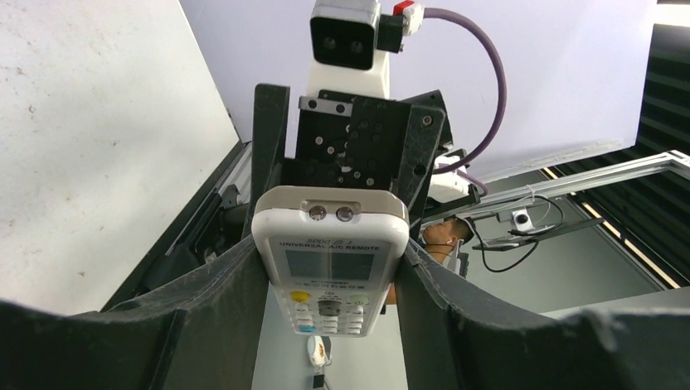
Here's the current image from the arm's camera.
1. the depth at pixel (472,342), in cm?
5.6 cm.
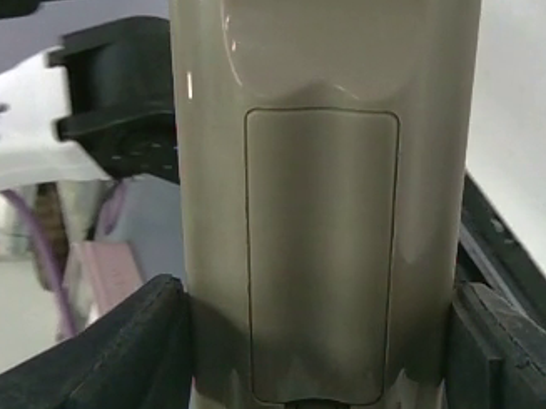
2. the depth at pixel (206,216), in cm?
12.3 cm.
